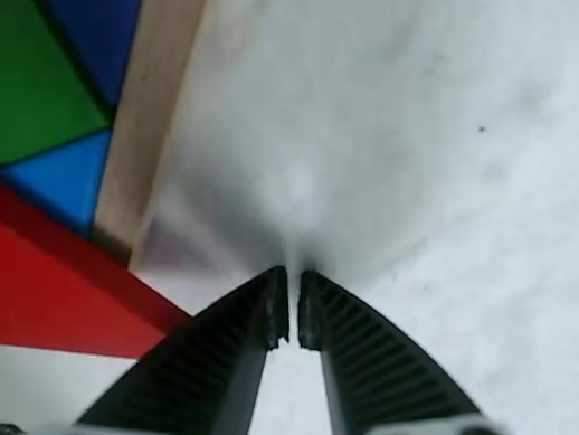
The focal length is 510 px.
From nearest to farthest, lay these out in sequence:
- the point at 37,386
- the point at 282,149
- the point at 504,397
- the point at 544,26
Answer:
the point at 544,26 → the point at 282,149 → the point at 504,397 → the point at 37,386

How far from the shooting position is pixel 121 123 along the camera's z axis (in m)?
0.101

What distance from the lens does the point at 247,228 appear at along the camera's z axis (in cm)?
11.8

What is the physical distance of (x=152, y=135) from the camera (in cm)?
10.2

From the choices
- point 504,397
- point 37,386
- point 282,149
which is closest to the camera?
point 282,149

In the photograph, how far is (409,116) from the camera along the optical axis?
3.80 inches

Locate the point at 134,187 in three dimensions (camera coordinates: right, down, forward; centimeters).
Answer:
(-3.3, -0.6, 10.9)

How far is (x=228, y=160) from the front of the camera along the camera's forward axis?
0.108m

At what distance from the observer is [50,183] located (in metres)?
0.111

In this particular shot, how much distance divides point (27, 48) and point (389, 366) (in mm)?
88

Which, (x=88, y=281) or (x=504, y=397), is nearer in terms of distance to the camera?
(x=88, y=281)

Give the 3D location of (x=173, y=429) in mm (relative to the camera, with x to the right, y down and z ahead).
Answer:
(-19, 34, 83)

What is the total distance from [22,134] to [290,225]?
0.058m

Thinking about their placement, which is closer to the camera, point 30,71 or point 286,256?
point 30,71

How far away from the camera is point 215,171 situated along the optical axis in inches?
4.35

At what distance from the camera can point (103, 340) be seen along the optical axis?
0.116 m

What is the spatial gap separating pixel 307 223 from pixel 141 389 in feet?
0.158

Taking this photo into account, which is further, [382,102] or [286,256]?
[286,256]

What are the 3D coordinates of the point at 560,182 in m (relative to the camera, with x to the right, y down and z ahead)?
(0.053, -0.007, 0.098)

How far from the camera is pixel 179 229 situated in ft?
0.398

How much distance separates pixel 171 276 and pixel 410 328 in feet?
0.203
